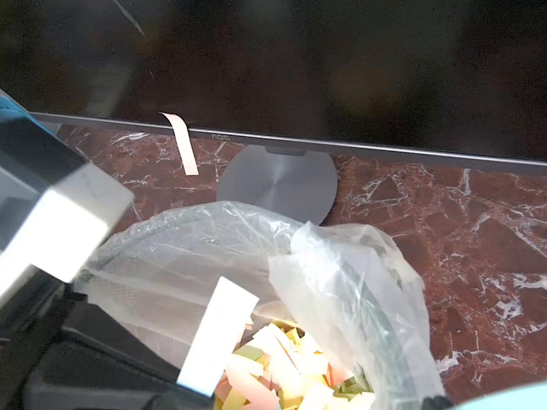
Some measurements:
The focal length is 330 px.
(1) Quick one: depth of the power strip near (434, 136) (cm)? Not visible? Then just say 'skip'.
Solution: skip
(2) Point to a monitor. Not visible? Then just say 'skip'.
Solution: (295, 31)
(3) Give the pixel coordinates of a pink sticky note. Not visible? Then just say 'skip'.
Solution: (182, 148)
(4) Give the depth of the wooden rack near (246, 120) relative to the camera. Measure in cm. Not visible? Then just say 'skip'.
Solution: skip
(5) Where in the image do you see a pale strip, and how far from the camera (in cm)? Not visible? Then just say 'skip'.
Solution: (216, 336), 15.9 centimetres
